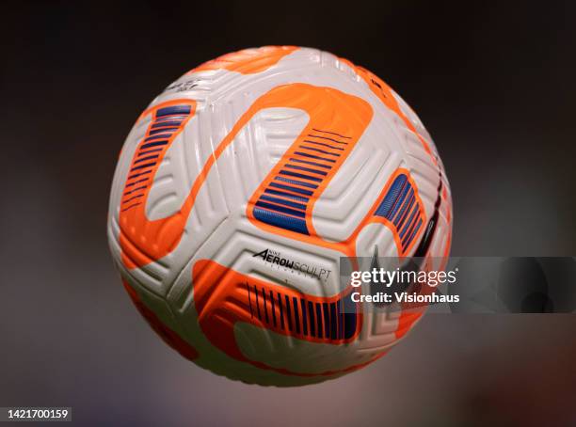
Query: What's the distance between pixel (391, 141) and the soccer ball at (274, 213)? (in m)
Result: 0.098 m.
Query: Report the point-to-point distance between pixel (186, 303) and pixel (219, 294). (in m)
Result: 0.026 m.
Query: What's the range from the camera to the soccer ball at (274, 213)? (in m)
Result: 0.538 m.
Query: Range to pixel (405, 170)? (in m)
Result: 0.572 m.
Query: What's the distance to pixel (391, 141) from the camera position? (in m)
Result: 0.576 m.
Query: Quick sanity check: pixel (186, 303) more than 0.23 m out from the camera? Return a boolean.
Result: True
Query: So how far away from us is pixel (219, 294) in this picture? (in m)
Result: 0.552 m.
